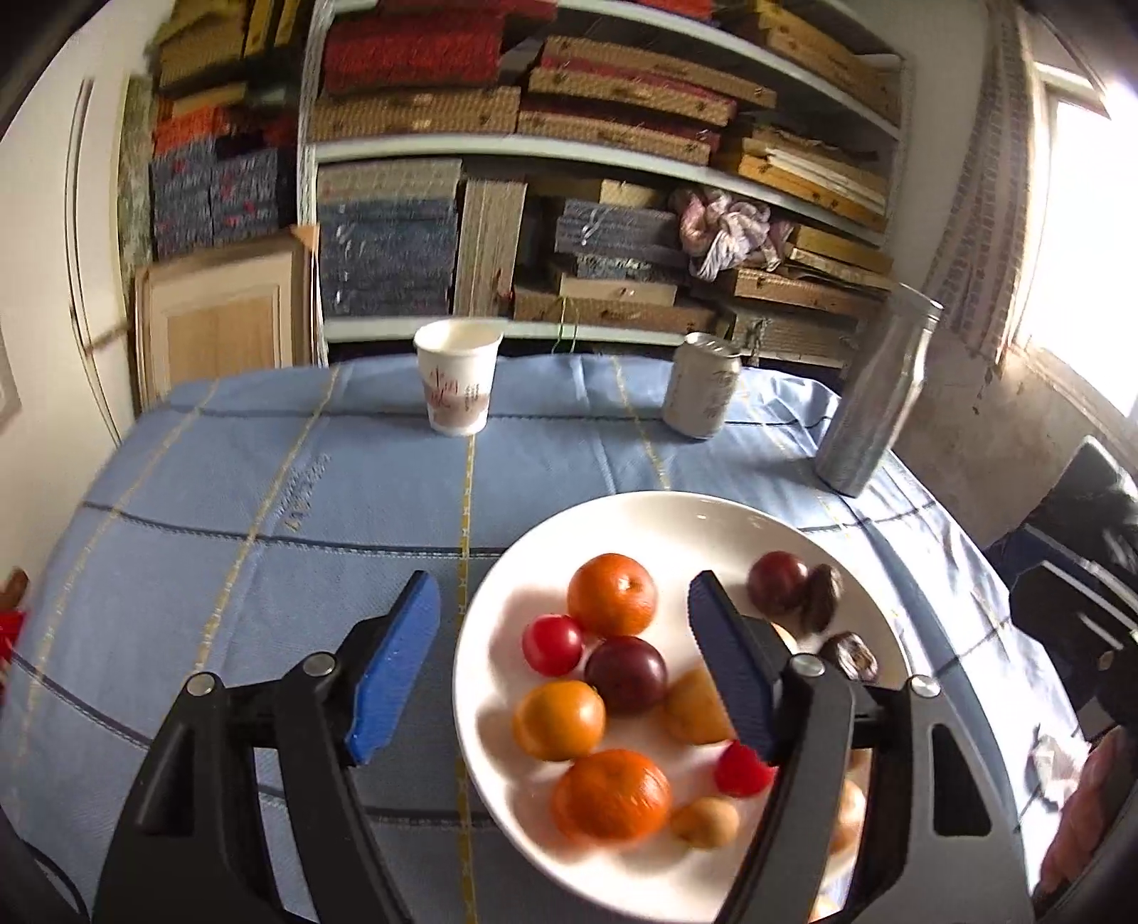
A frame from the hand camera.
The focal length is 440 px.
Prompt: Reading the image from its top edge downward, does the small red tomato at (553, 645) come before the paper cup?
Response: No.

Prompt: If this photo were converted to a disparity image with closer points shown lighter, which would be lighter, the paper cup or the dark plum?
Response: The dark plum.

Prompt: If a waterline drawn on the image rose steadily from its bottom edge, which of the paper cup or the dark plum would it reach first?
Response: The dark plum.

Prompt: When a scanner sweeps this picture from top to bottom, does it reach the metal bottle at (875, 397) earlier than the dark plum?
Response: Yes.

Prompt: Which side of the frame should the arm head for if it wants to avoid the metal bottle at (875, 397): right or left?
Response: Left.

